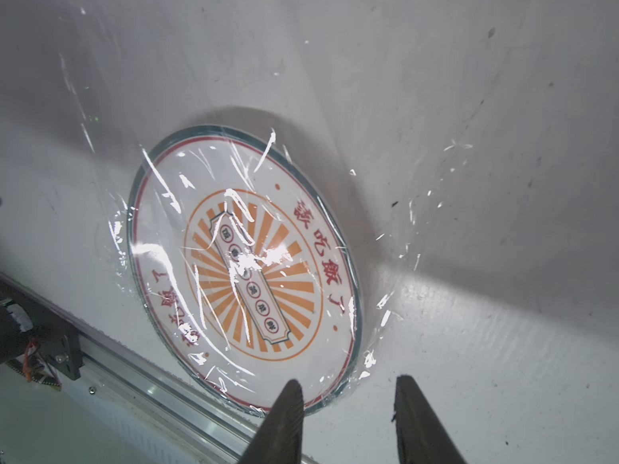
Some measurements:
Is the surface at (454, 85) at less than 20 cm from the camera? True or false?

True

does the surface at (474, 210) sit further than 30 cm away from the lens
True or false?

False

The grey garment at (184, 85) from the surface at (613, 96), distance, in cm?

Not in frame

